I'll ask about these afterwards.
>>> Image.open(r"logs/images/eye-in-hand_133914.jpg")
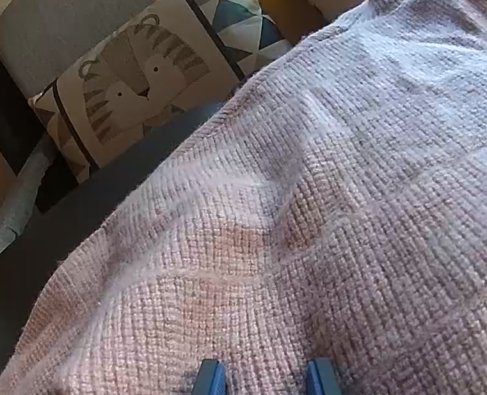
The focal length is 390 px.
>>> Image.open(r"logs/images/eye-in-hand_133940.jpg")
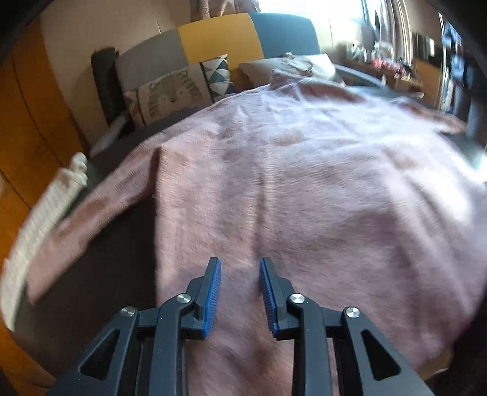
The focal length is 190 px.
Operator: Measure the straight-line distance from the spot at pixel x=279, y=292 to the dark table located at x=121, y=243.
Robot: 0.184 m
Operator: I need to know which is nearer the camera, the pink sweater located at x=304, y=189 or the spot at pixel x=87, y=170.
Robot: the pink sweater located at x=304, y=189
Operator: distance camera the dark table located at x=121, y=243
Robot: 0.181 m
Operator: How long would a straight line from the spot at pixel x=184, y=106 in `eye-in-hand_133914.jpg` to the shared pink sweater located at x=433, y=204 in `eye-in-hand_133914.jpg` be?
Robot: 0.626 m
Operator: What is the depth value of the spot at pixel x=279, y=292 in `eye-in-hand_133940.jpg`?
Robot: 0.083 m
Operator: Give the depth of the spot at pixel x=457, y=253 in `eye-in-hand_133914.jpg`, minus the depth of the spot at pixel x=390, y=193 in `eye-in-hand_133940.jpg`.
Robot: -0.037 m
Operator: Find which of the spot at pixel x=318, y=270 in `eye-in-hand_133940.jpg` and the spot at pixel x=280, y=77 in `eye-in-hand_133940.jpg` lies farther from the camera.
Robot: the spot at pixel x=280, y=77 in `eye-in-hand_133940.jpg`
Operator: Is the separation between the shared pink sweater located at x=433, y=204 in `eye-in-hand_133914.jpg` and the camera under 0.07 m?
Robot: no
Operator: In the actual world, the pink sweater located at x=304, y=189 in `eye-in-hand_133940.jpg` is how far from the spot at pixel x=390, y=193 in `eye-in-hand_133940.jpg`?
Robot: 0.095 m
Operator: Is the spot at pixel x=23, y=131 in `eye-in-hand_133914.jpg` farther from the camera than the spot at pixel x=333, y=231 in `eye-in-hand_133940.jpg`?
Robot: yes
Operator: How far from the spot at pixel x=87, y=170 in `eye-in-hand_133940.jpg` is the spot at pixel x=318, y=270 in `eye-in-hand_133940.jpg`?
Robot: 0.555 m
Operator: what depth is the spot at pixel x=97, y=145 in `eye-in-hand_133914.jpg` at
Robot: 0.736 m
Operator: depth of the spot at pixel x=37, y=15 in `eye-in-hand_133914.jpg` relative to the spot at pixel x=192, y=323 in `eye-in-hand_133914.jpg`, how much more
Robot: 0.621 m
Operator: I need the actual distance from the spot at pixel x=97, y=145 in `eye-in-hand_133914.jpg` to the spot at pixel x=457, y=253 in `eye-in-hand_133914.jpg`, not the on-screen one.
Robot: 0.733 m
